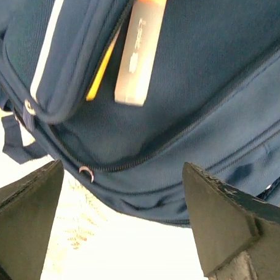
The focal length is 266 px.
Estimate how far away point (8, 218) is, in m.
0.084
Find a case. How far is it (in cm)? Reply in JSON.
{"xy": [137, 46], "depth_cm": 18.7}
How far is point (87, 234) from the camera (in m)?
0.334
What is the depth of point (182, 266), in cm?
30.5
